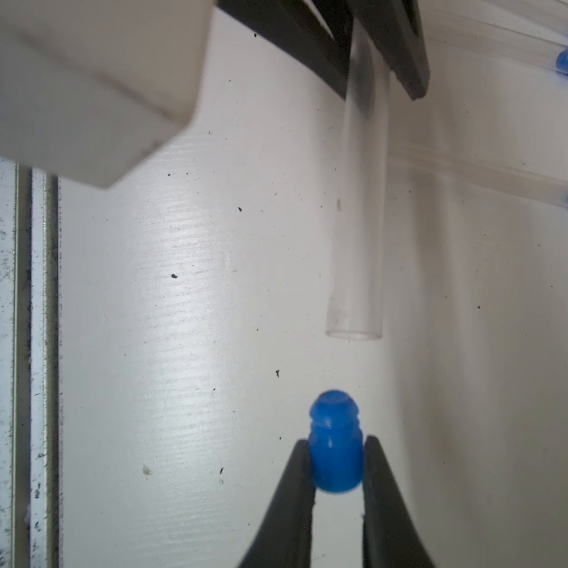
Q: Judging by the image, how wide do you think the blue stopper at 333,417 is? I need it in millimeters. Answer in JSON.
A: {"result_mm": 16}
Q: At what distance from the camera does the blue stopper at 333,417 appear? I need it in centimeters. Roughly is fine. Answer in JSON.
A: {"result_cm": 9}
